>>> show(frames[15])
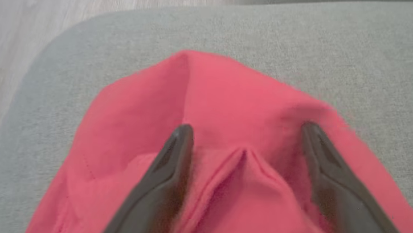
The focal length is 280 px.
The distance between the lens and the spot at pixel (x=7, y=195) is 8.2 inches.
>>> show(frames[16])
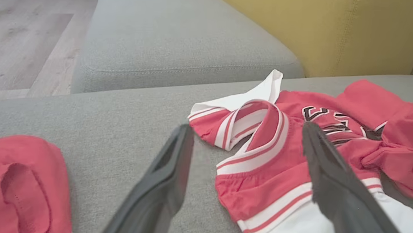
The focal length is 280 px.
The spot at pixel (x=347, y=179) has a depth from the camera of 2.8 inches.
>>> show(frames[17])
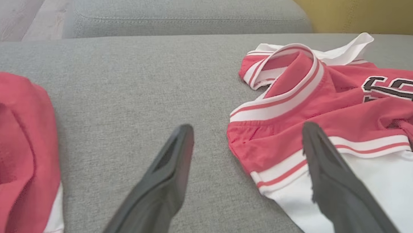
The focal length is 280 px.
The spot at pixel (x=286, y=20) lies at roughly 24.9 inches from the camera.
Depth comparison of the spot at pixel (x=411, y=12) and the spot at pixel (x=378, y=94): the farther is the spot at pixel (x=411, y=12).
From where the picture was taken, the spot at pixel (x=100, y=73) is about 12.2 inches away.
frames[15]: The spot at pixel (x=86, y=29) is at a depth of 11.0 inches.
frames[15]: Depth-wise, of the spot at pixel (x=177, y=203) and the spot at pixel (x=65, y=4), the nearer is the spot at pixel (x=177, y=203).
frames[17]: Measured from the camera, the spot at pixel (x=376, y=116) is 9.3 inches away.
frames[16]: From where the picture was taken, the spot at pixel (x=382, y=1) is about 22.9 inches away.
